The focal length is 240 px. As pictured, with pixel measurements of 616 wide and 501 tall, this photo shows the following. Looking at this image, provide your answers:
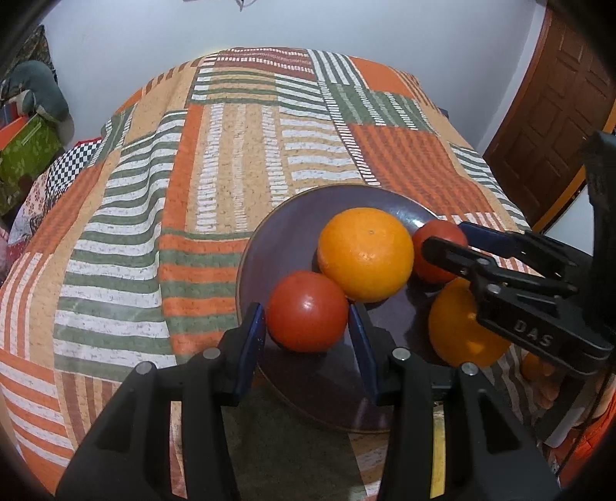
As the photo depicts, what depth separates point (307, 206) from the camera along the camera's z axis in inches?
7.23

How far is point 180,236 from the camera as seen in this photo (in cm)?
15.6

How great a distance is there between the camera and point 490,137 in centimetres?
143.7

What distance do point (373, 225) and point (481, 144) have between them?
2.279m

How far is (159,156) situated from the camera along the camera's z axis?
187 mm

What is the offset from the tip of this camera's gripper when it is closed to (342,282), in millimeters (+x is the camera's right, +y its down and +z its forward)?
(19, -16, 3)

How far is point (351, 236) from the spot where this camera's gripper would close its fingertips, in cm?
4.9

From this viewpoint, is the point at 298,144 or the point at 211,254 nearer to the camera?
the point at 211,254

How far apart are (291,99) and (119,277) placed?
30.0 cm

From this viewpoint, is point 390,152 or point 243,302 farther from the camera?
point 390,152

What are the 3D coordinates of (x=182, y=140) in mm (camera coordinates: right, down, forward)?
(-132, -113, 204)

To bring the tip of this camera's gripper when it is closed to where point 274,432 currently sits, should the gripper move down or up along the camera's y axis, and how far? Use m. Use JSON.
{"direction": "down", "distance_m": 0.072}

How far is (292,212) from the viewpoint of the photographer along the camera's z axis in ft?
0.583

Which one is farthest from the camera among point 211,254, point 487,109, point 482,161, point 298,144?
point 487,109

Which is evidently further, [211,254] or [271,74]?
[271,74]

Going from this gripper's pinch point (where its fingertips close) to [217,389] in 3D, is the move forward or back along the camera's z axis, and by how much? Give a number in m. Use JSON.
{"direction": "back", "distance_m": 0.067}

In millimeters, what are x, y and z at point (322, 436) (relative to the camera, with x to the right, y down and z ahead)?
(8, 110, 108)

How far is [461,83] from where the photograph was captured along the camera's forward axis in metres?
1.055

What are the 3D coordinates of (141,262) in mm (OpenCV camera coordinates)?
(-140, 11, 162)

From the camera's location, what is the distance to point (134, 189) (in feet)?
0.656

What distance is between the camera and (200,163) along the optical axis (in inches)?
7.89

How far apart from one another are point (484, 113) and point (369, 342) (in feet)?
7.170

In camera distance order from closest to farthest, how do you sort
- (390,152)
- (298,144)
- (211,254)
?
(211,254) → (298,144) → (390,152)

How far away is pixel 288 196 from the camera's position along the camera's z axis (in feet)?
0.683

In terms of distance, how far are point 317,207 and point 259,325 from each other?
111 millimetres

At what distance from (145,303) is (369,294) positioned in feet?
0.523

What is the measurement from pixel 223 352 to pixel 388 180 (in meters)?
0.233
